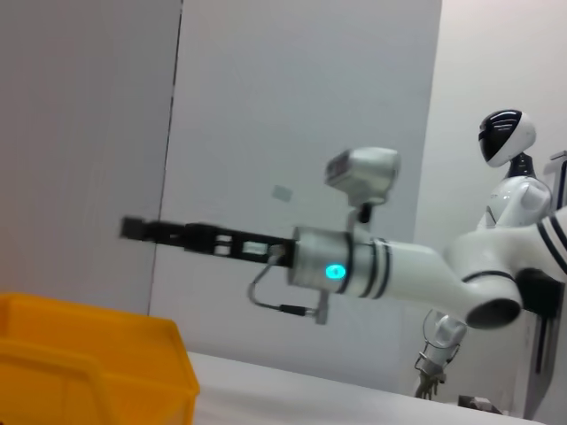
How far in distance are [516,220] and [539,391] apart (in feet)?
1.93

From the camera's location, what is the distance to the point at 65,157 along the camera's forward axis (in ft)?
2.05

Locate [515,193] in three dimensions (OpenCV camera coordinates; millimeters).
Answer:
(780, -72, 1790)

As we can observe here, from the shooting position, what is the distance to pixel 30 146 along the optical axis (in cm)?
56.7

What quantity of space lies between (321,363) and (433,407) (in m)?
0.17

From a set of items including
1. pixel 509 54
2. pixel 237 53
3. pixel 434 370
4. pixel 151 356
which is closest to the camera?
pixel 151 356

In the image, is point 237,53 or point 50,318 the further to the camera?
point 237,53

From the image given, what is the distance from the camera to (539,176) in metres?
2.16

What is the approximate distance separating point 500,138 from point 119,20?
1577 millimetres

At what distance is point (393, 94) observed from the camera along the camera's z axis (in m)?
0.81

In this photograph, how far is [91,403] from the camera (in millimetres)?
397

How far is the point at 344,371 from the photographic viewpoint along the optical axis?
2.658ft

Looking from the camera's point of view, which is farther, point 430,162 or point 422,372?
point 430,162

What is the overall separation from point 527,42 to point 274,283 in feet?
5.99

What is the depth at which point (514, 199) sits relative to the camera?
5.837 feet

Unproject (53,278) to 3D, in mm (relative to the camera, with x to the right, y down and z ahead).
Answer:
(-259, 73, 630)

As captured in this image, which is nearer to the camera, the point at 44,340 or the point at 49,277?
the point at 44,340

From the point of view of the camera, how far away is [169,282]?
2.842ft

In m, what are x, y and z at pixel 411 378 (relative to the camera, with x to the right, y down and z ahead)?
(0.551, 0.675, 2.241)

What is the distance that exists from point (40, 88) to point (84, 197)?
15.0cm

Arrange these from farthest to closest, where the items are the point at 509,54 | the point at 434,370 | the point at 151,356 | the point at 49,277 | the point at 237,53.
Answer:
the point at 509,54, the point at 434,370, the point at 237,53, the point at 49,277, the point at 151,356

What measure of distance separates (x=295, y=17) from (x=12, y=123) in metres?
0.46

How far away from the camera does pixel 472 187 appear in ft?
7.44
